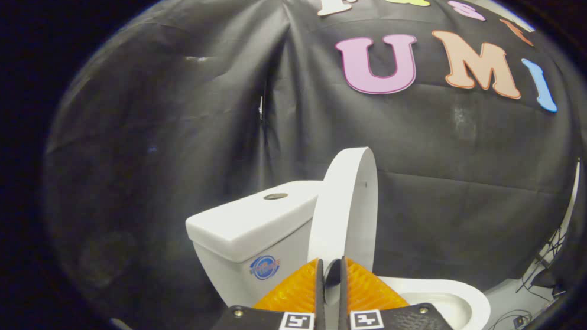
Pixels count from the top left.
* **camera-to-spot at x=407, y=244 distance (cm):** 60
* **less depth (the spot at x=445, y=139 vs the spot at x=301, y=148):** spot at x=445, y=139
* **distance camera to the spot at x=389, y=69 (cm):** 60
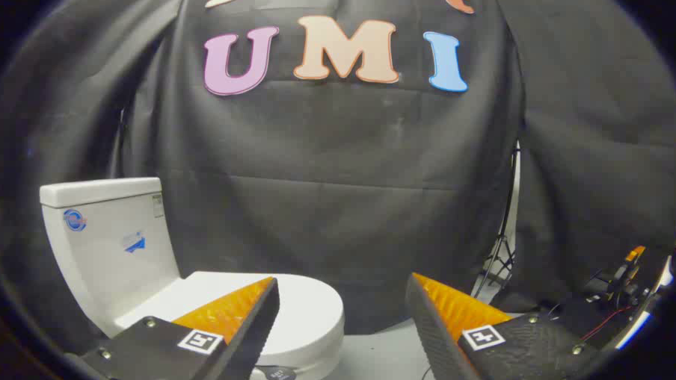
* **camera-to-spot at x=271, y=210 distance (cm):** 81
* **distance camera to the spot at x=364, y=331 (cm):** 85
